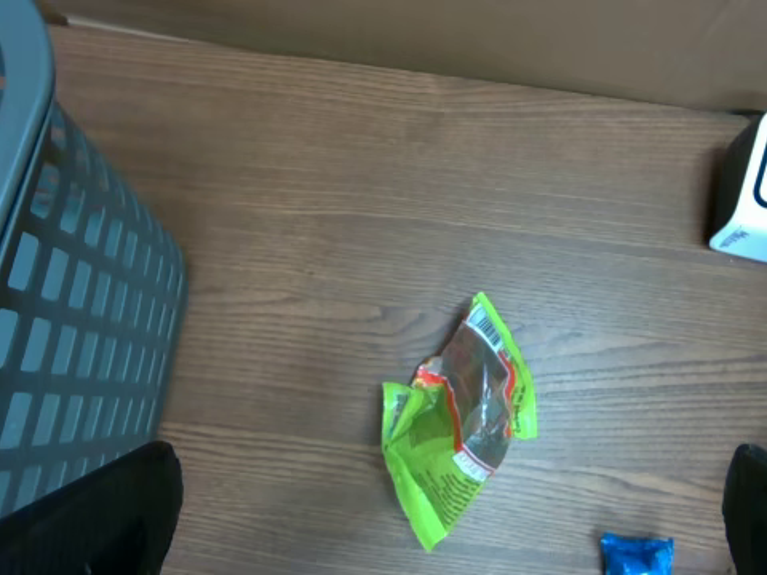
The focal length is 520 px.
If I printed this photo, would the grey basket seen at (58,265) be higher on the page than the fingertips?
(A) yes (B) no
A
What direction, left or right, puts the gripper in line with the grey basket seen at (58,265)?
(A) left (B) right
A
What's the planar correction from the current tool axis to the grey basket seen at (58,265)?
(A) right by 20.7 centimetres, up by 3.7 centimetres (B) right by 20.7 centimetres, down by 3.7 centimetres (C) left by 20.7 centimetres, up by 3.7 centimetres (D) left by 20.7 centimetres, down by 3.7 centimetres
D
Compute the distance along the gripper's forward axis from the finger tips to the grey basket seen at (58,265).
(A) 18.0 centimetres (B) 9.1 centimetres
A
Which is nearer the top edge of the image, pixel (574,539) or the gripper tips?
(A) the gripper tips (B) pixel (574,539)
A
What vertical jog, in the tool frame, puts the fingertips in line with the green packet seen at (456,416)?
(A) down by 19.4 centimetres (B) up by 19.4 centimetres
A
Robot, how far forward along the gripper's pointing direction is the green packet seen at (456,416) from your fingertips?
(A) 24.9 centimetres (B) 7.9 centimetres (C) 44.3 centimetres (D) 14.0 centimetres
A
